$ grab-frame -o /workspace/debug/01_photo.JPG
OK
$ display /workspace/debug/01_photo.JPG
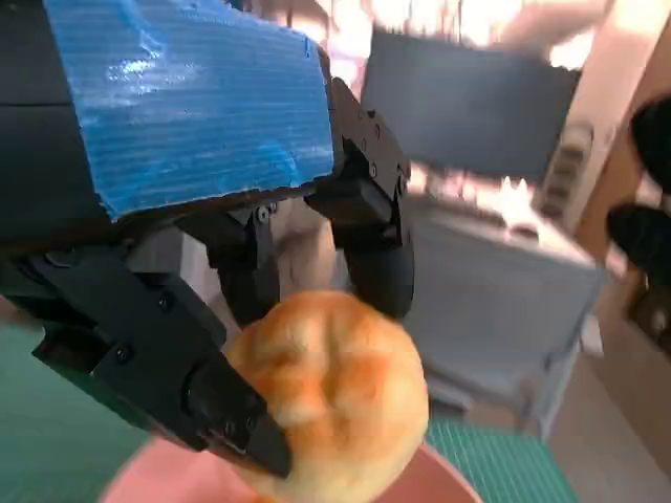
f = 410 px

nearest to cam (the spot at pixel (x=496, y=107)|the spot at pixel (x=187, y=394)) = spot at pixel (x=187, y=394)
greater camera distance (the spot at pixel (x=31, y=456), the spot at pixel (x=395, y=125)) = spot at pixel (x=395, y=125)
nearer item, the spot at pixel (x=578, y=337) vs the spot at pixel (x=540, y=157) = spot at pixel (x=578, y=337)
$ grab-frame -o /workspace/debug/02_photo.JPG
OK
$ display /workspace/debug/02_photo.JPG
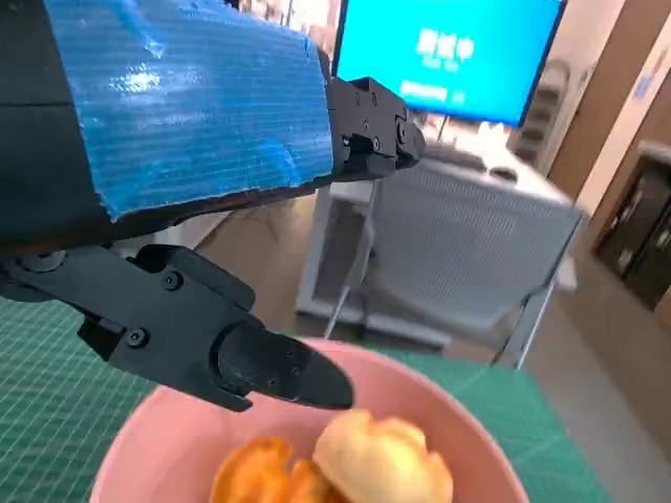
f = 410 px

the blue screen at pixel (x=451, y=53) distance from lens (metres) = 1.046
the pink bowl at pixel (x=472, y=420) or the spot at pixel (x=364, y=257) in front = pink bowl at pixel (x=472, y=420)
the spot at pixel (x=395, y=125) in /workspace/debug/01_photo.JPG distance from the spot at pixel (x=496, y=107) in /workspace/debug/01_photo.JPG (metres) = 0.267
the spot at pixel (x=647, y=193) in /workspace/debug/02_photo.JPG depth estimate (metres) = 2.518
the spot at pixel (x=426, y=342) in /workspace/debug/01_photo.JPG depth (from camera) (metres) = 1.023
